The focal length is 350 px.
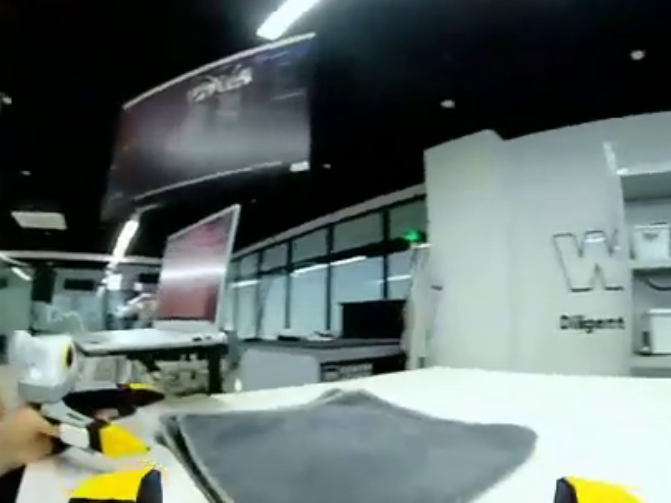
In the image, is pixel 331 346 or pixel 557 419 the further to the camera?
pixel 331 346

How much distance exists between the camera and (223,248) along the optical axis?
25.50 inches

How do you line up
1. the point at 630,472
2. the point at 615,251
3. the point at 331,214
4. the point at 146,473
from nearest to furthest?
the point at 146,473, the point at 630,472, the point at 615,251, the point at 331,214

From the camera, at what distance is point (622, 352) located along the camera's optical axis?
6.010ft

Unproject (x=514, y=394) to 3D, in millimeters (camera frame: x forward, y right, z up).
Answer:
(646, 391, -297)

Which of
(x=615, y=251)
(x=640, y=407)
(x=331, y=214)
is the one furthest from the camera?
(x=331, y=214)

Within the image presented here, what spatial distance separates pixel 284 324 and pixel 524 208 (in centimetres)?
397.7

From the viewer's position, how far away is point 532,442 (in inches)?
12.18

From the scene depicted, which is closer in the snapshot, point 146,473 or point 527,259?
point 146,473

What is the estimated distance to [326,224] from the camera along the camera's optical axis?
523.1 centimetres

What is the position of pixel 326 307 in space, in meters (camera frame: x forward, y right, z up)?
(4.971, -0.130, -0.805)

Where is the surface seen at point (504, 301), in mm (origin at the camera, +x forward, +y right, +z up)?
(2476, 1300, -346)

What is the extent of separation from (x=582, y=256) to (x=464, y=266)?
997 millimetres

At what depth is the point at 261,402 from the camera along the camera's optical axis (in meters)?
0.629

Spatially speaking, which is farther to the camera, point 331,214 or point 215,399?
point 331,214

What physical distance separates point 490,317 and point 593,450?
2.444 metres

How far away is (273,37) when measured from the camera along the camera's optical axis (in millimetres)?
1836

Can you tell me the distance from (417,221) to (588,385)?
138.57 inches

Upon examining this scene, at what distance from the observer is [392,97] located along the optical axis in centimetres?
258.0

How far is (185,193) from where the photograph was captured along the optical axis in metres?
0.710

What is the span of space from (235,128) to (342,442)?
61.9cm

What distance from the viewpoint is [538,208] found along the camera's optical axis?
2.543 metres

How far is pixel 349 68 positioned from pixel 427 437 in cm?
245.8
